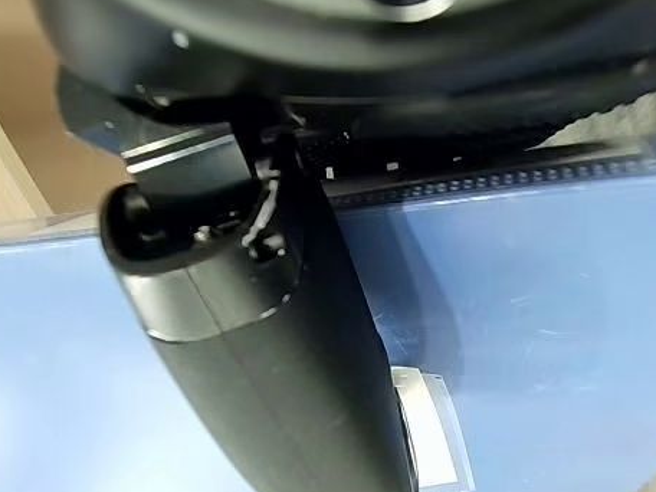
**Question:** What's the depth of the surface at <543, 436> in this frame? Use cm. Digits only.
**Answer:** 12.0

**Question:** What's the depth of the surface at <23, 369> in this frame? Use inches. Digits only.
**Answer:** 4.4

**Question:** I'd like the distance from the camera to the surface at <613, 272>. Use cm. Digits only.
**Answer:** 8.7

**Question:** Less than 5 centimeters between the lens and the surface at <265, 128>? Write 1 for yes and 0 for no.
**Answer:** 0

